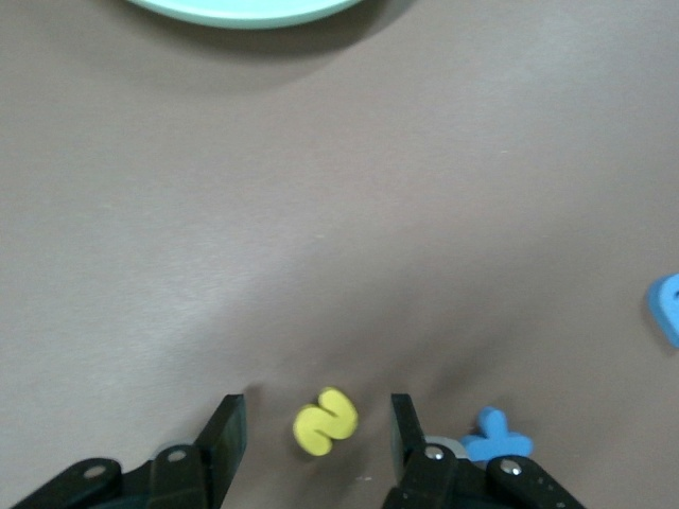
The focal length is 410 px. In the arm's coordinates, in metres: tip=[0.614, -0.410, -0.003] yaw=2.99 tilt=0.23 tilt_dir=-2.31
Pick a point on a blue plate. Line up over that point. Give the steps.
Blue plate: pixel (241, 18)
Spot straight below the gripper: (316, 413)
Error right in the image ≈ -0.031 m
Error up in the image ≈ 0.162 m
Image right, in the arm's axes = (cos(yaw), sin(yaw)) = (cos(2.99), sin(2.99)) = (-0.989, 0.151)
Image up, in the arm's axes = (-sin(yaw), cos(yaw)) = (-0.151, -0.989)
Move = error right * image right + error up * image up = -0.031 * (-0.989, 0.151) + 0.162 * (-0.151, -0.989) = (0.006, -0.165) m
New position = tip + move = (0.614, -0.410) + (0.006, -0.165) = (0.620, -0.575) m
Length of the move = sqrt(0.006^2 + (-0.165)^2) = 0.165 m
Lined up to begin with (within 0.02 m)? 0.165 >= 0.02, so no
